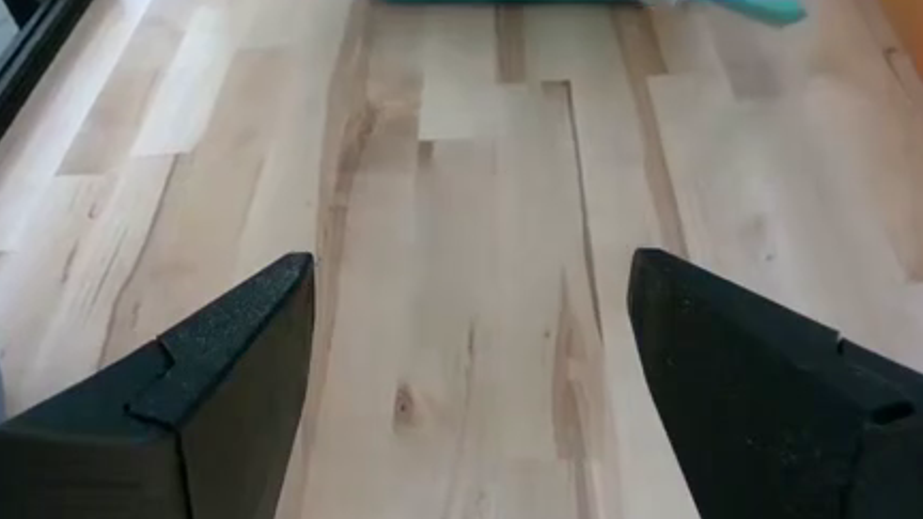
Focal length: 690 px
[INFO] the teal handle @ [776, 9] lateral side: Right
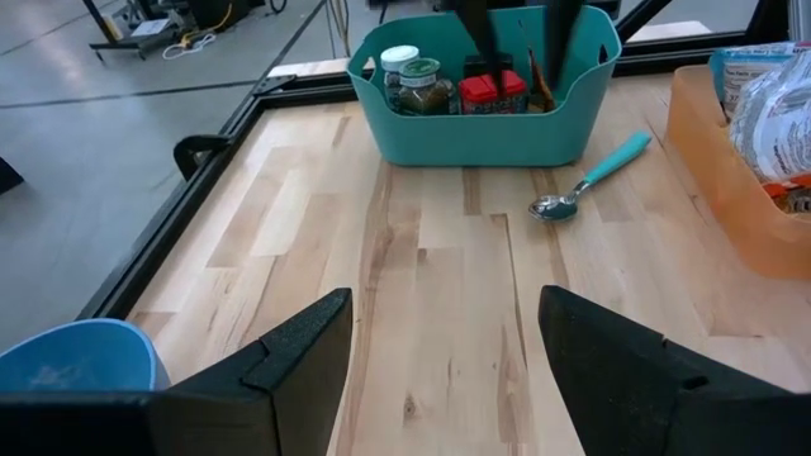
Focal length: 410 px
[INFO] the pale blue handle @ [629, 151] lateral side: Right
